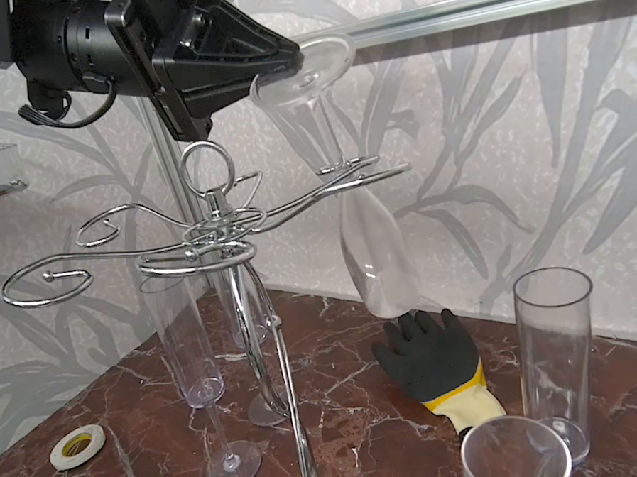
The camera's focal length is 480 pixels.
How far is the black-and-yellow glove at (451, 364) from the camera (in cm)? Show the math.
Physical size ≈ 10.7 cm
Edge pixels: (403, 390), (478, 351)
Size in pixels = √((478 - 403)² + (390 - 351)²) = 85 px
Depth = focal length · physical size / size in pixels = 480 · 10.7 / 85 = 60.4 cm
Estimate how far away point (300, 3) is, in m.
0.674
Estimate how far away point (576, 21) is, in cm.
51.2
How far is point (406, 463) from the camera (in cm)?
52.8
